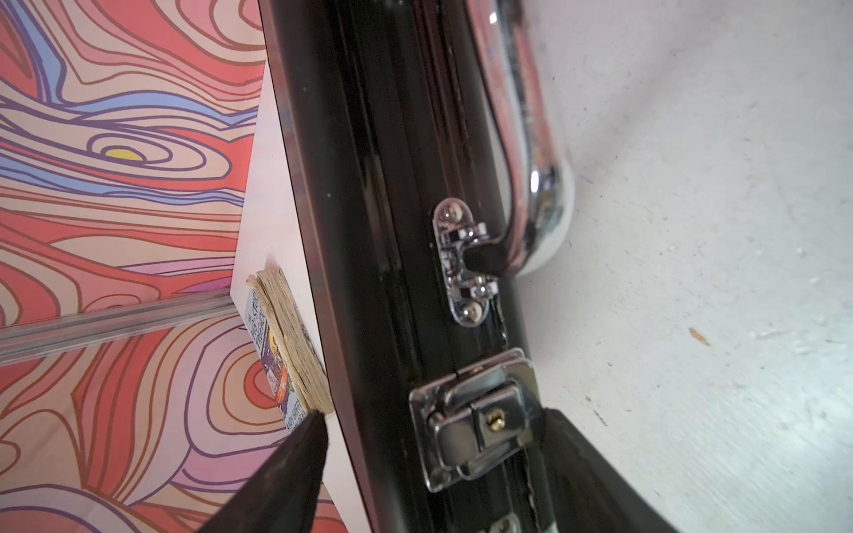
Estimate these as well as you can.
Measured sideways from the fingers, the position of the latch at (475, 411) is 13 millimeters to the right.
